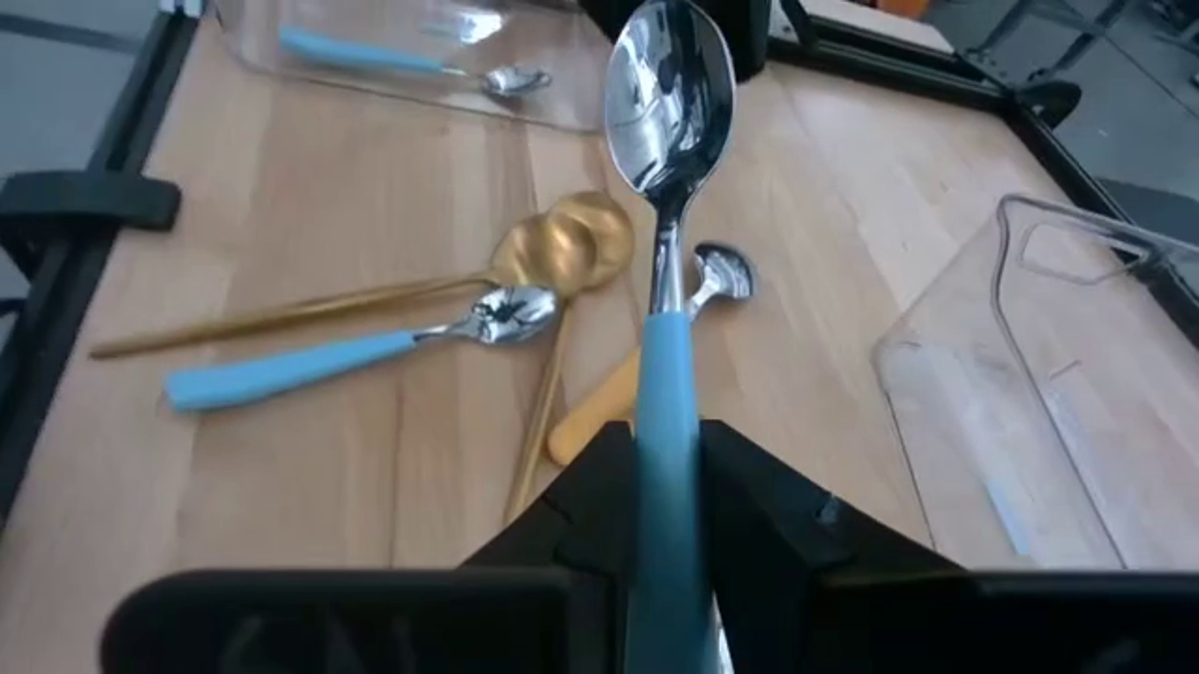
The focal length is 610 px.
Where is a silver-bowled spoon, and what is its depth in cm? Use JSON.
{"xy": [510, 315], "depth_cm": 27.9}
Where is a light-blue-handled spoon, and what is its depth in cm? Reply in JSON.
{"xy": [667, 87], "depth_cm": 12.8}
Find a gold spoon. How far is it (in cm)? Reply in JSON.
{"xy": [564, 242], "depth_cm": 29.1}
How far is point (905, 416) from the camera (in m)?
0.331
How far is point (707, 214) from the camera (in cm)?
38.0
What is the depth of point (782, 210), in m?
0.408
